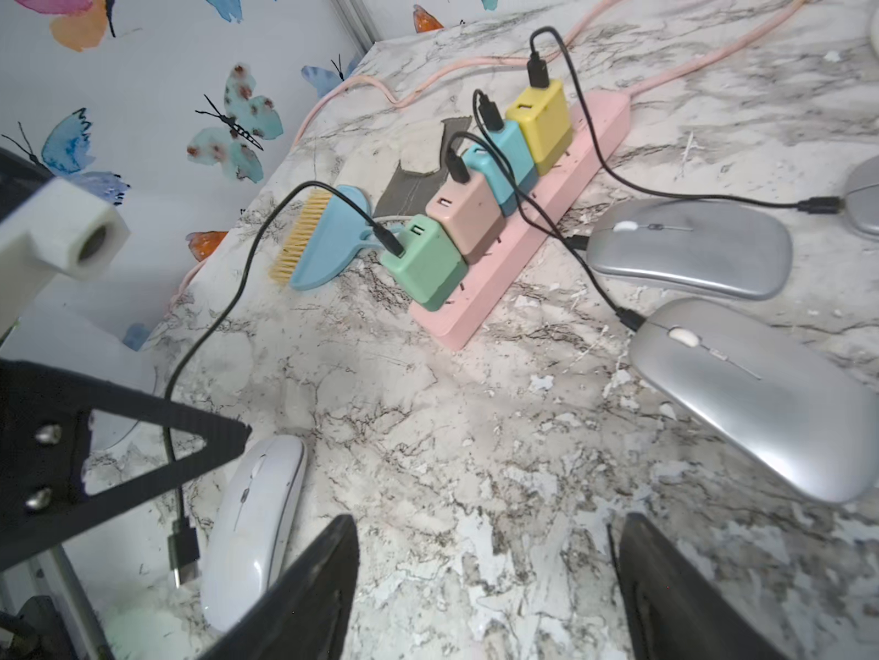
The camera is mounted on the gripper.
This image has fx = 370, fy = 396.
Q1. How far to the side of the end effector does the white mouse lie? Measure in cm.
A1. 14 centimeters left

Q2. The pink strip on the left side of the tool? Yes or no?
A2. no

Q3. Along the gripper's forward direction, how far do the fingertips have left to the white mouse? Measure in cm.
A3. 9 centimeters

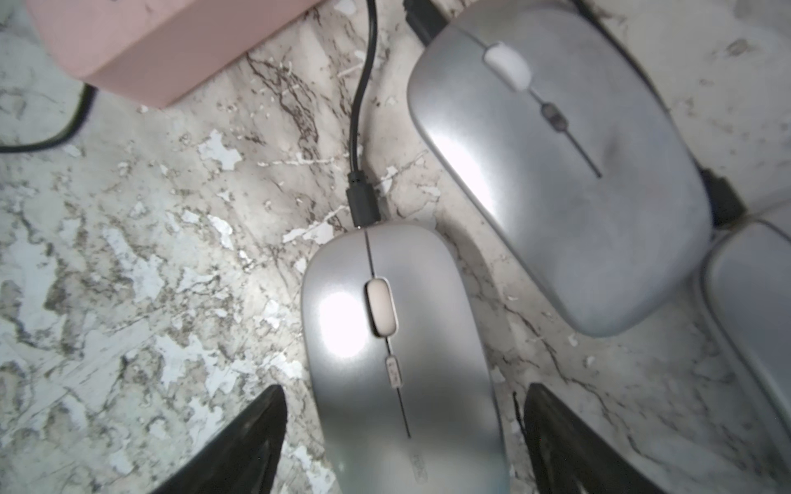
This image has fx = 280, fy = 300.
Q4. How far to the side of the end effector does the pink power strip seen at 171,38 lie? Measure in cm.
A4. 7 centimeters left

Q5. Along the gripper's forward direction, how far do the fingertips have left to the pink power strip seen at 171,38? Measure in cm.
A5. 4 centimeters

